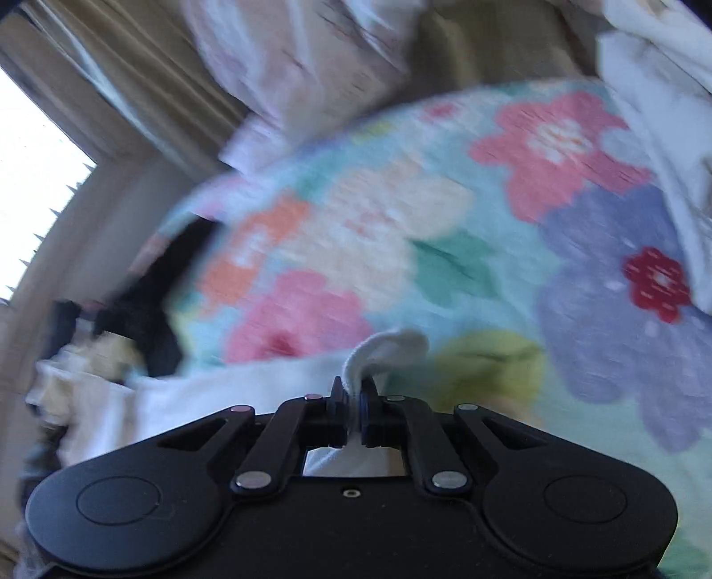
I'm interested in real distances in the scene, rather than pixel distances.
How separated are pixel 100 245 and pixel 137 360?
2.587 ft

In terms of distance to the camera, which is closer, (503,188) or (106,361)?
(503,188)

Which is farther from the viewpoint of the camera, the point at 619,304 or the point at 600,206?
the point at 600,206

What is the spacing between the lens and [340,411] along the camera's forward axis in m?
0.094

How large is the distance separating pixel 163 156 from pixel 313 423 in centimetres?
133.7

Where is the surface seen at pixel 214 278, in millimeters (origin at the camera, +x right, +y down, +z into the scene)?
(-172, -38, 394)

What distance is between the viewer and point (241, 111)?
1.004 m

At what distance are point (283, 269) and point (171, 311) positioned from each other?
0.768 ft

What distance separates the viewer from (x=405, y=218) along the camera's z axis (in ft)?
0.808

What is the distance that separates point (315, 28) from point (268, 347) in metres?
0.423

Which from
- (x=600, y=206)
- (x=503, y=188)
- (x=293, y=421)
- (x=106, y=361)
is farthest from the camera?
(x=106, y=361)

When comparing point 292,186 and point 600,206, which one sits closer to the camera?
point 600,206

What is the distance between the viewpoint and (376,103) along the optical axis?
413mm

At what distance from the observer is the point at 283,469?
0.197 feet

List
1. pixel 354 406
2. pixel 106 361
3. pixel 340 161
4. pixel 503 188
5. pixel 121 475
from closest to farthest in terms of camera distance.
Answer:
pixel 121 475
pixel 354 406
pixel 503 188
pixel 340 161
pixel 106 361

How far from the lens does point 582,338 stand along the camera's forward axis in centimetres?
13.4

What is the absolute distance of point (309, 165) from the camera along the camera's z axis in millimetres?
407

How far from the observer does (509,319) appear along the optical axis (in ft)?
0.533

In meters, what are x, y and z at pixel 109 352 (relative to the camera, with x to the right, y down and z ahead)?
(-0.387, 0.072, 0.425)

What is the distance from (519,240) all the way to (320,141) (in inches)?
14.05

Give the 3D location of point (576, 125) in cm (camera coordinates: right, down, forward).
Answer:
(18.6, -15.0, 19.5)

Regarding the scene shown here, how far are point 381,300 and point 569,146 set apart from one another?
19.1 centimetres

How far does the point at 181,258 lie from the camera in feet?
1.491
